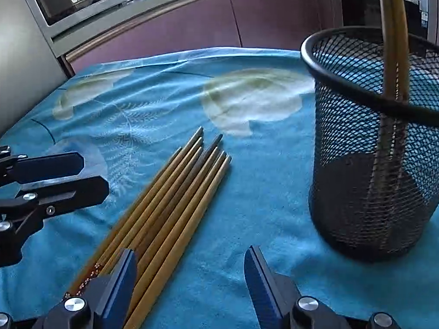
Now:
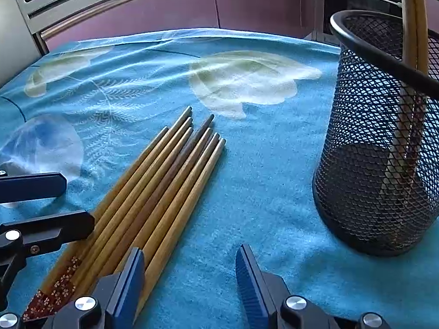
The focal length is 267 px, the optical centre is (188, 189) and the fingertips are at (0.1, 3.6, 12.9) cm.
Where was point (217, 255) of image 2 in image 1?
[218, 261]
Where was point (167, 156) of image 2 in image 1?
[179, 174]
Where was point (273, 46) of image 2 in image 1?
[281, 62]
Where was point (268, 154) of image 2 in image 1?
[270, 169]
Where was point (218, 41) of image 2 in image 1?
[229, 60]
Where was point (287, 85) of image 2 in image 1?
[293, 100]
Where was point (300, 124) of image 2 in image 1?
[302, 138]
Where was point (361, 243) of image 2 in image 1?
[350, 249]
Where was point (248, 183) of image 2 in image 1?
[249, 197]
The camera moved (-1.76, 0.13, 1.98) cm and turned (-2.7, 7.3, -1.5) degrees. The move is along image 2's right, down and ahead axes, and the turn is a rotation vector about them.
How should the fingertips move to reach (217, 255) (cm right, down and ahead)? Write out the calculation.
Match in image 1: (218, 261)
Lens distortion: small
Corrected for the turn = (218, 261) rotated by (2.7, -7.3, 1.5) degrees = (182, 248)
Shift in x = 182 - 217 = -35 px
Pixels from centre = 182 - 188 = -6 px
Depth = (focal length * move right - pixels from centre * move ahead) / shift = (267 * (-1.76) - (-6) * 1.98) / (-35) = (-469.92 - (-11.88)) / (-35) = -458.04 / (-35) = 13.1 cm
Right of the camera = (x - centre x) * depth / focal length = (217 - 188) * 13.1 / 267 = 1.4 cm
Down from the camera = (y - centre y) * depth / focal length = (255 - 189) * 13.1 / 267 = 3.2 cm
Offset = (right, down, depth) - fingertips = (1.4, 3.2, 13.1) - (0.1, 3.6, 12.9) = (1.3, -0.4, 0.2) cm
Is that point where the fingertips would close? yes
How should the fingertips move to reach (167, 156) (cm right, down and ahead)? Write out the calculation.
Match in image 1: (179, 174)
Lens distortion: small
Corrected for the turn = (179, 174) rotated by (2.7, -7.3, 1.5) degrees = (145, 160)
Shift in x = 145 - 167 = -22 px
Pixels from centre = 145 - 188 = -43 px
Depth = (focal length * move right - pixels from centre * move ahead) / shift = (267 * (-1.76) - (-43) * 1.98) / (-22) = (-469.92 - (-85.14)) / (-22) = -384.78 / (-22) = 17.5 cm
Right of the camera = (x - centre x) * depth / focal length = (167 - 188) * 17.5 / 267 = -1.4 cm
Down from the camera = (y - centre y) * depth / focal length = (156 - 189) * 17.5 / 267 = -2.2 cm
Offset = (right, down, depth) - fingertips = (-1.4, -2.2, 17.5) - (0.1, 3.6, 12.9) = (-1.5, -5.8, 4.6) cm
Is that point where the fingertips would close? no
